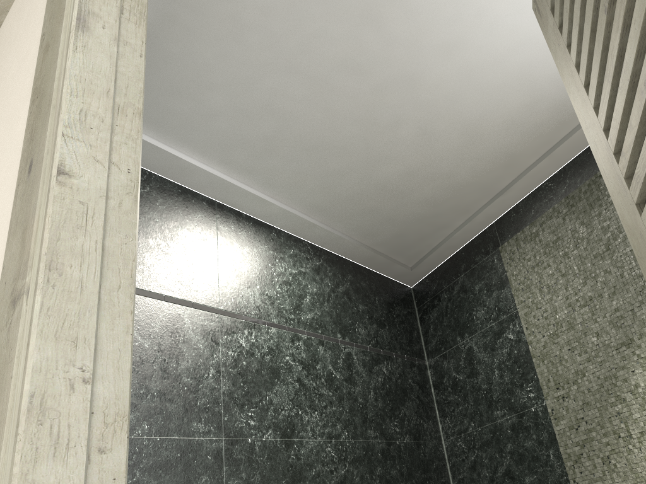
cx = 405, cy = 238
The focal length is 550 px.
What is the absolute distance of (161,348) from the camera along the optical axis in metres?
2.20

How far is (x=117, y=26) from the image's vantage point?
1138mm

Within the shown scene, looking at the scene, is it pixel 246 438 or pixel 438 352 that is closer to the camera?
pixel 246 438

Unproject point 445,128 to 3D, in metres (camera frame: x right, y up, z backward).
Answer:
(0.20, 0.53, -2.69)

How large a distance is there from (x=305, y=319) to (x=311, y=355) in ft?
0.67

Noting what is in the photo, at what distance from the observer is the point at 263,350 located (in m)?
2.69

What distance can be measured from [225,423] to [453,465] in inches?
75.0

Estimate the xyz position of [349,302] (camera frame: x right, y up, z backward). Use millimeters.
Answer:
(-356, -414, -3509)

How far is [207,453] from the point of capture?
2197mm

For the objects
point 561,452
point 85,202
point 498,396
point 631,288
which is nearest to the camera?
point 85,202

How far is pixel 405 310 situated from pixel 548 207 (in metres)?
1.43

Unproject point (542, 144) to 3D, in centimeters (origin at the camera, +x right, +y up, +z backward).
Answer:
(74, 51, -296)

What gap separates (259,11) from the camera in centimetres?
192

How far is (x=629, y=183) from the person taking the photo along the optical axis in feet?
3.86

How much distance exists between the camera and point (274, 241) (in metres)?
3.10

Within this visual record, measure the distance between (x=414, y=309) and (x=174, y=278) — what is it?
2173 mm

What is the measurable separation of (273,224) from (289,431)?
44.8 inches

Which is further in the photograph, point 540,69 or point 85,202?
point 540,69

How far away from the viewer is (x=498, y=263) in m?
3.53

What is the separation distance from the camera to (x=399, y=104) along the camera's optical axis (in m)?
2.47

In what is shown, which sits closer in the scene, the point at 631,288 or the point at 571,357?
the point at 631,288

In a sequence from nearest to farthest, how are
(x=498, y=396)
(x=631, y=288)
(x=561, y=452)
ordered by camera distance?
(x=631, y=288) < (x=561, y=452) < (x=498, y=396)

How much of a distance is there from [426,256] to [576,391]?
144 cm
